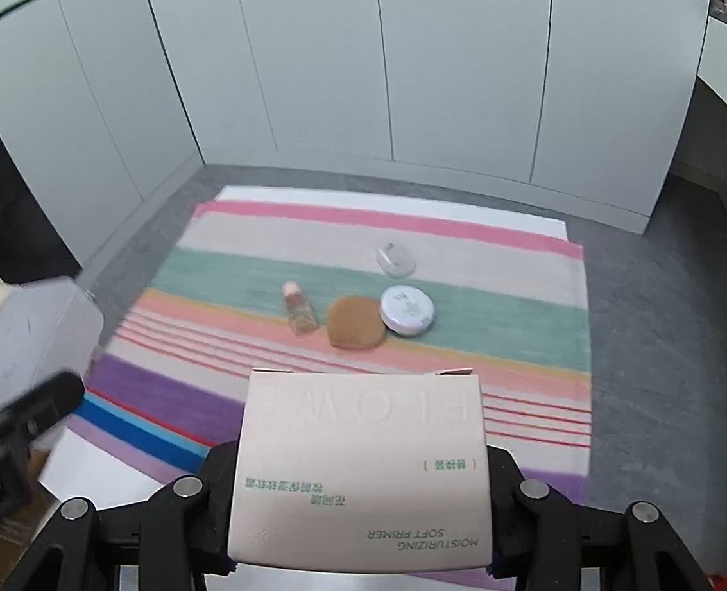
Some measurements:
distant one of the spot at pixel (209,378), the spot at pixel (117,305)	the spot at pixel (117,305)
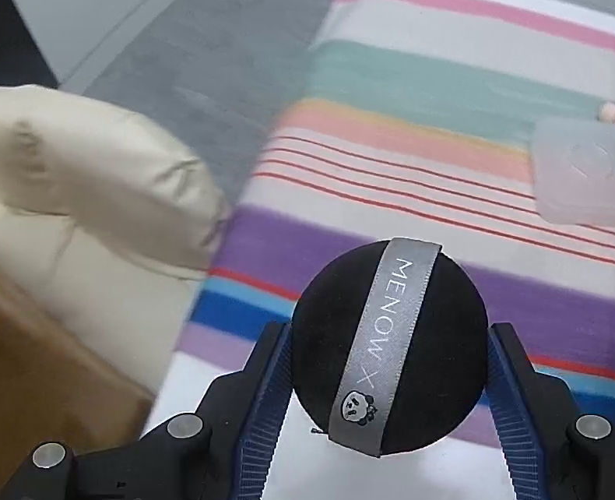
distant one of the spot at pixel (250,23), the spot at pixel (360,55)	the spot at pixel (250,23)
